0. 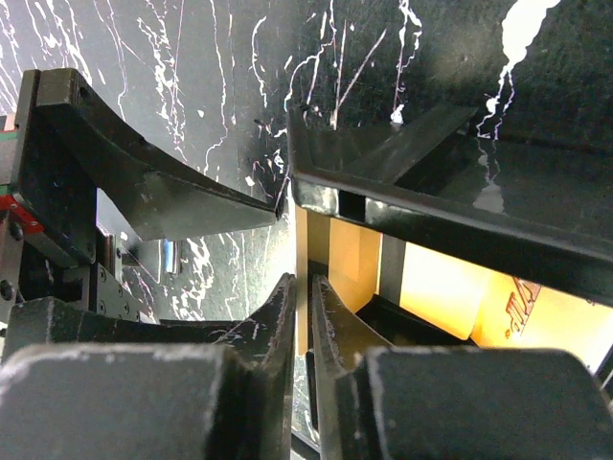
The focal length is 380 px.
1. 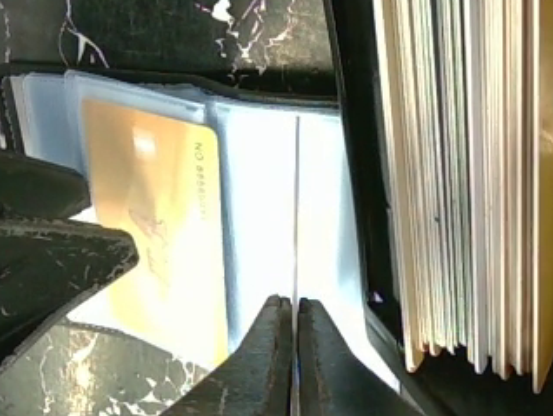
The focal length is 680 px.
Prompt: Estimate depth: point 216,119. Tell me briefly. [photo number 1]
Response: Around 19.6 cm.

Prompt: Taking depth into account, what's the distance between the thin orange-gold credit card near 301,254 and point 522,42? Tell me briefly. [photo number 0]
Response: Roughly 9.8 cm in a straight line.

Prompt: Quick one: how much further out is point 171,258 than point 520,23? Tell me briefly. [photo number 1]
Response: Depth difference is 11.3 cm.

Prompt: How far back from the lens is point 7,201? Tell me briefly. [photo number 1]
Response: Point 7,201 sits about 21.6 cm away.

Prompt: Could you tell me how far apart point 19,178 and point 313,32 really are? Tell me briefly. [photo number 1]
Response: It comes to 10.2 cm.

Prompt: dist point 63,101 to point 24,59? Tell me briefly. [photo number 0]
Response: About 26.9 cm.

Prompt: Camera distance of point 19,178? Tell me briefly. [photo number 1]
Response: About 21.6 cm.

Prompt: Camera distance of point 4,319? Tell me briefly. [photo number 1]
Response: About 18.5 cm from the camera.

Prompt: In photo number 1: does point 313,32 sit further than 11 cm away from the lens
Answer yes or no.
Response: yes

